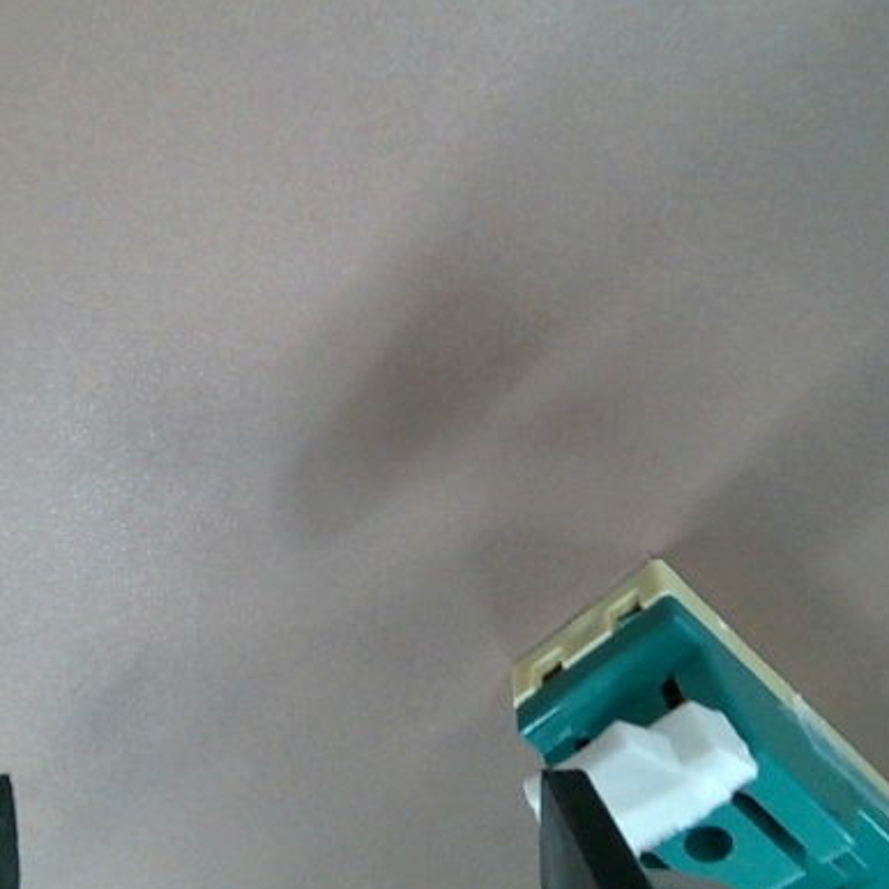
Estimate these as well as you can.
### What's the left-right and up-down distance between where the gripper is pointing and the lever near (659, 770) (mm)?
right by 67, up by 7

